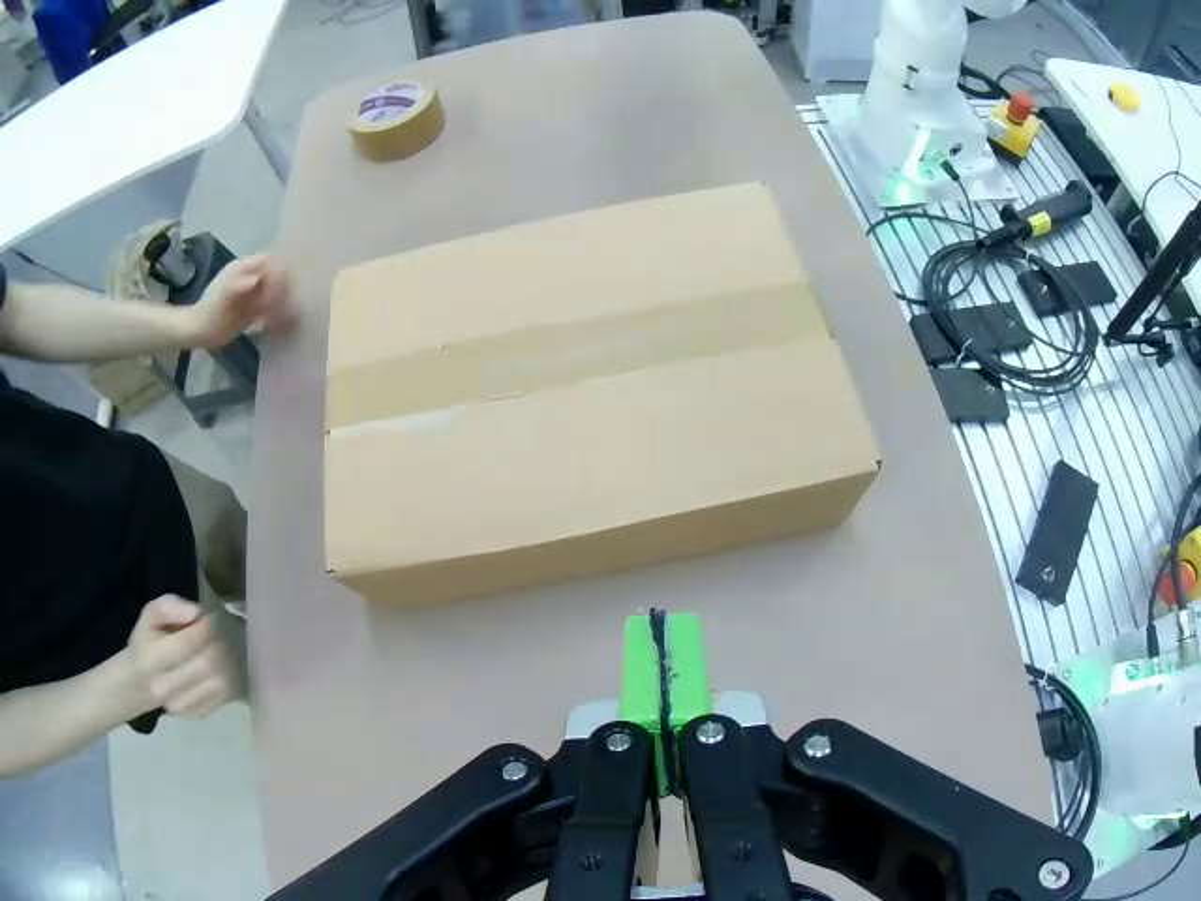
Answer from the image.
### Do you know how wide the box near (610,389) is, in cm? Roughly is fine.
Close to 35 cm.

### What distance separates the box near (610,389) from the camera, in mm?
Somewhere near 433 mm.

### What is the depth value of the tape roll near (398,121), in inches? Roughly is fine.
It's 26 in away.

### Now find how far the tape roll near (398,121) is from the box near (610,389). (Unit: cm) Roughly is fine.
Estimated: 45 cm.

